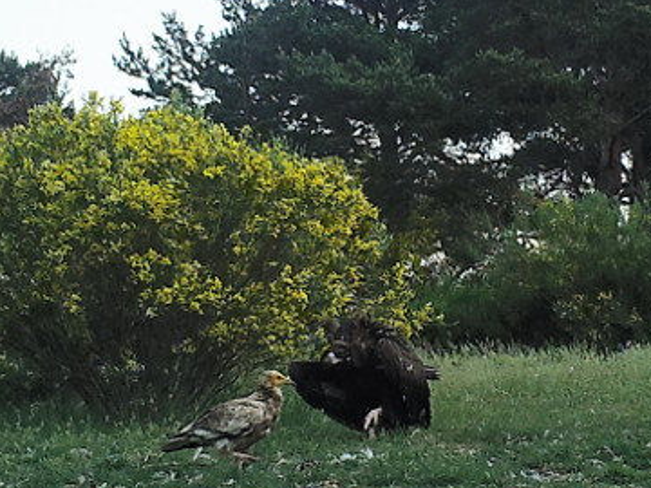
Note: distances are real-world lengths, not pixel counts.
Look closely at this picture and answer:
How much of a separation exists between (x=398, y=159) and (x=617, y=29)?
5.51 meters

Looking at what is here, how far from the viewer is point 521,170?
84.3 feet

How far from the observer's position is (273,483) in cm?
677

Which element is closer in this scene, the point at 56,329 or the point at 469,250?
the point at 56,329

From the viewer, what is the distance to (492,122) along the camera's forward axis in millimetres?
25165

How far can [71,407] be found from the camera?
1055cm

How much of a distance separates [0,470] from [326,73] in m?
17.0

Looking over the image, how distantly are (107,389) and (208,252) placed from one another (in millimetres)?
1471

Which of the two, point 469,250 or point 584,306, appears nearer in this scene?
point 584,306

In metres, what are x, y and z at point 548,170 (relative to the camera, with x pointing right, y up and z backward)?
(5.16, 1.69, -26.87)

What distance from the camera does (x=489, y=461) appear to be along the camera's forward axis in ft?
24.6

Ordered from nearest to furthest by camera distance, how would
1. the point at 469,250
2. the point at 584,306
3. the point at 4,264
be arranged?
the point at 4,264 → the point at 584,306 → the point at 469,250

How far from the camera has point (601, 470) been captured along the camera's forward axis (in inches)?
275

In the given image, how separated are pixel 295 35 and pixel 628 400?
1775 centimetres

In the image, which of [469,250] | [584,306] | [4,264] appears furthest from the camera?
[469,250]

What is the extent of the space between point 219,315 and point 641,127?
18.2m

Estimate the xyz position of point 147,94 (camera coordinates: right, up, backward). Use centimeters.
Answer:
(-432, 364, -2884)

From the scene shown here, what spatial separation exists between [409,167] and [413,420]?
16.8 meters

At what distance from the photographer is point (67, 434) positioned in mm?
9113

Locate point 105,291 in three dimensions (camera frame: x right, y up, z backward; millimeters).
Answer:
(-1855, -402, -10138)

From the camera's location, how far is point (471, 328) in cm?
1944

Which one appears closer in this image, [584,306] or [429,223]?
[584,306]

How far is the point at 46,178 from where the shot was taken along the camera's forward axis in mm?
10042
